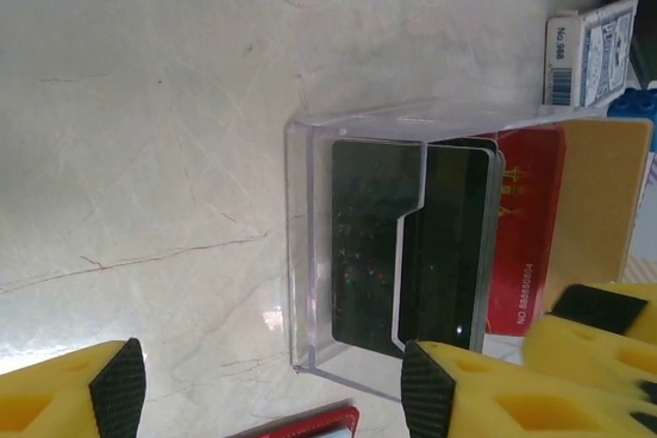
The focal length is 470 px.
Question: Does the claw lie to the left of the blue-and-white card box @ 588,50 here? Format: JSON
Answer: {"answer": true}

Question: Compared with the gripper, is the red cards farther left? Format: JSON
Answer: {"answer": false}

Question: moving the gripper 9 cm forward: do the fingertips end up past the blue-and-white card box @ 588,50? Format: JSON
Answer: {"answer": false}

